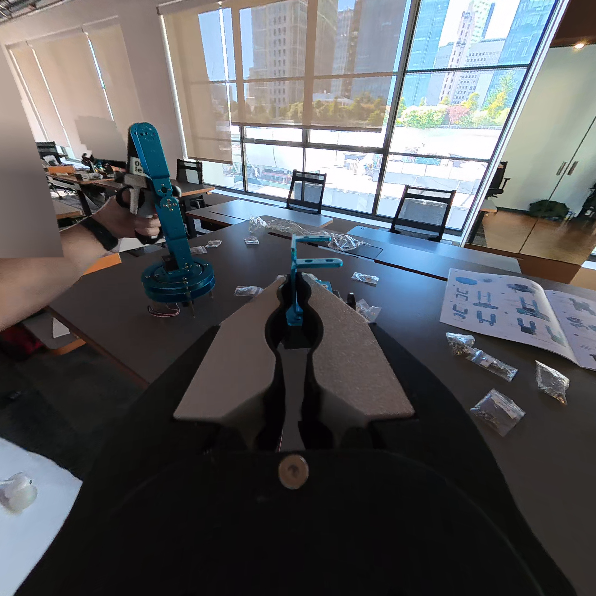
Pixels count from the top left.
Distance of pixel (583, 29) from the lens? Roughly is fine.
6 feet.

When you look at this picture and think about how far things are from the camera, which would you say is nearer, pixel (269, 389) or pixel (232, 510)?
Pixel (232, 510).

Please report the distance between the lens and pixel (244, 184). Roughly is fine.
15 feet.

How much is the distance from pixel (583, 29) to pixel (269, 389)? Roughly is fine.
12 feet.

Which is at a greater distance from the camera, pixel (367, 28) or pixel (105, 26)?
Pixel (105, 26).

